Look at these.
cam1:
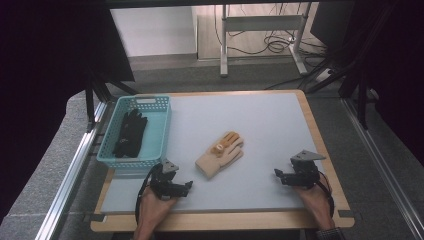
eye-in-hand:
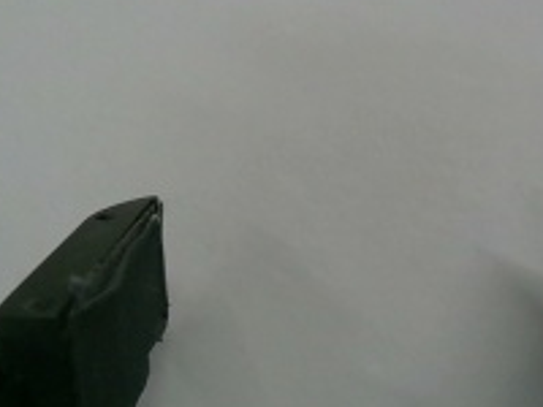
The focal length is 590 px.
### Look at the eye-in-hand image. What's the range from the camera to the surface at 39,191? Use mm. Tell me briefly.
Roughly 129 mm from the viewpoint.

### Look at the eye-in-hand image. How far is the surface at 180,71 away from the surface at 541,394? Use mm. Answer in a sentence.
My estimate is 104 mm.

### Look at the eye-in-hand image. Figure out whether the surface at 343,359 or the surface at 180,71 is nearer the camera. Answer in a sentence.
That's the surface at 343,359.

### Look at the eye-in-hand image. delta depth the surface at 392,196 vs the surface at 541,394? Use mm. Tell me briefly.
Around 20 mm deeper.

